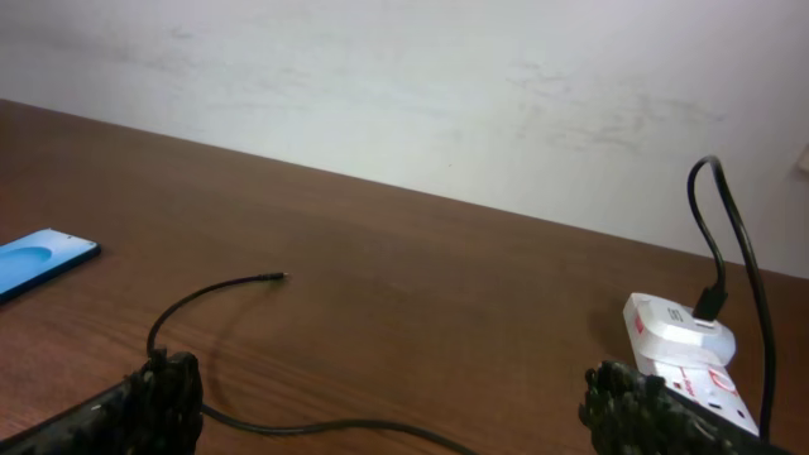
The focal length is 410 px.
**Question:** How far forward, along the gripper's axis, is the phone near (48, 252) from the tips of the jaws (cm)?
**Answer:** 26.6

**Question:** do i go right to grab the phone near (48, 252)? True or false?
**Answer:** False

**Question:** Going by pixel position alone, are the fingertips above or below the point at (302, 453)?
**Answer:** Above

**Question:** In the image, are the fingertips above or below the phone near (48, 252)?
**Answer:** Below

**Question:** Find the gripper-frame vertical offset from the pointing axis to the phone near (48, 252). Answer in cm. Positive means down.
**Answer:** 11.1

